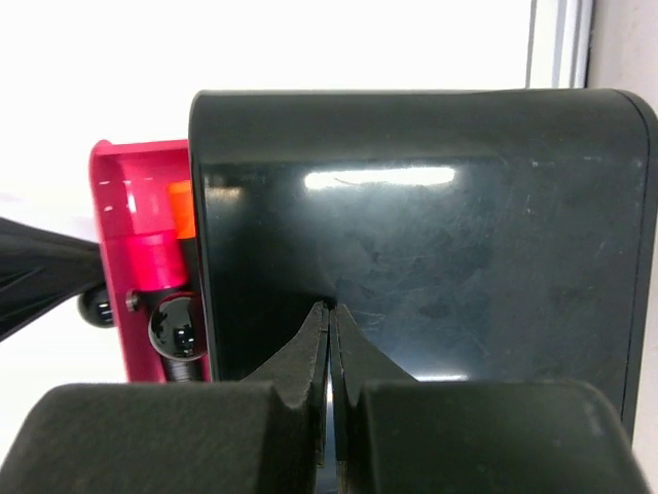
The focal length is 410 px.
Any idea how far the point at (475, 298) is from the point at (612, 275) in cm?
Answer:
About 6.0cm, straight-line.
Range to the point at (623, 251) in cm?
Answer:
The camera is 16.3cm from the point at (623, 251).
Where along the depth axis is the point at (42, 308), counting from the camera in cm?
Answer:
Approximately 20.3cm.
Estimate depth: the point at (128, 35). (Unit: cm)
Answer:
28.3cm or so.
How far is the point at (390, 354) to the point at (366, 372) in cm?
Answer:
7.5cm
